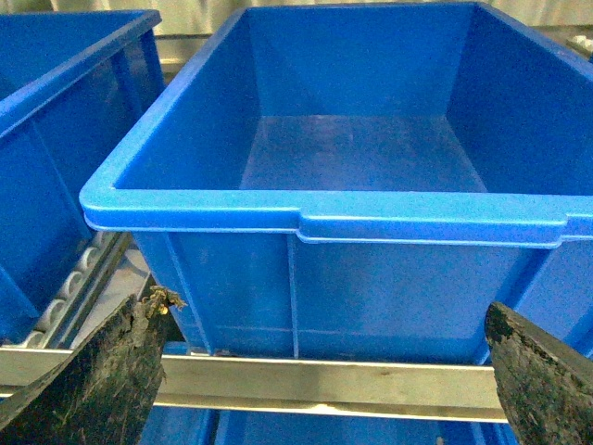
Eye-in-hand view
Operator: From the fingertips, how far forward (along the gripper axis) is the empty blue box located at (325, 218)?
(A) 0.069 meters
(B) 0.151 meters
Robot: (A) 0.069 meters
